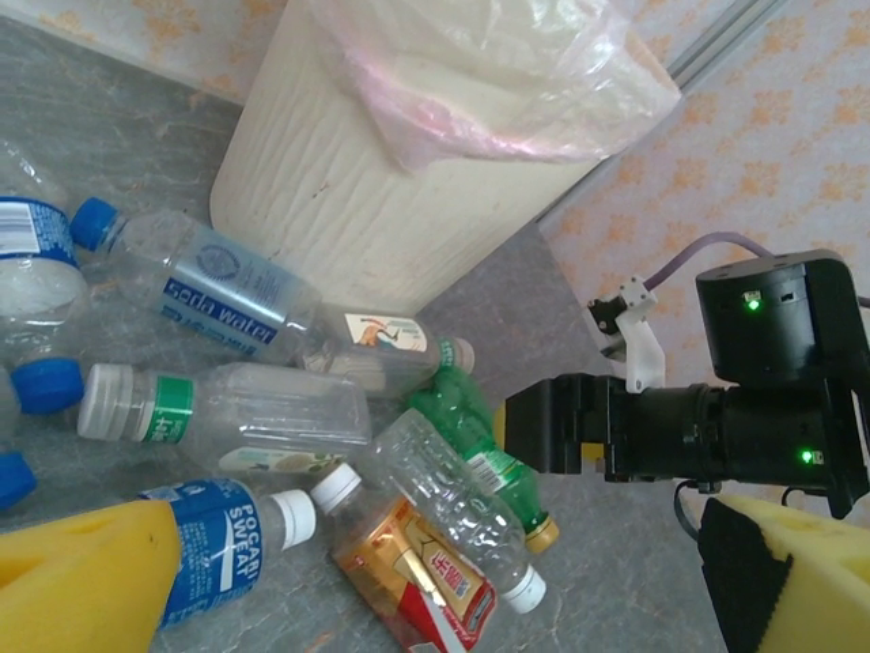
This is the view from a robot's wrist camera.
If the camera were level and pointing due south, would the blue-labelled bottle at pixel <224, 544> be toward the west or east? east
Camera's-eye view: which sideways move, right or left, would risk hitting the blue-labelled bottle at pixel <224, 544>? left
